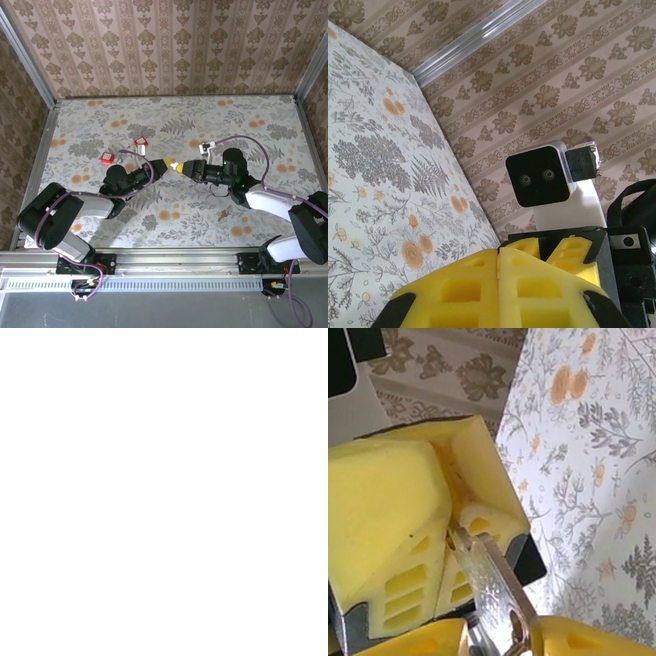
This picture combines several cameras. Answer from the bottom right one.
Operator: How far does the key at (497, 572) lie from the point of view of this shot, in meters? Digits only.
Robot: 0.099
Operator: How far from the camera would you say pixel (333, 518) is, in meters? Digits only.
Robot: 0.110
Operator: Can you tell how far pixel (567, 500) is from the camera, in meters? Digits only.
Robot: 0.454
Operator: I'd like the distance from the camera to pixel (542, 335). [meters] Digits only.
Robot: 0.584
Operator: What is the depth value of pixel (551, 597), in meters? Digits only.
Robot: 0.447
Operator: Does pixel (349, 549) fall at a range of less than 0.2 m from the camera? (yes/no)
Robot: Yes.
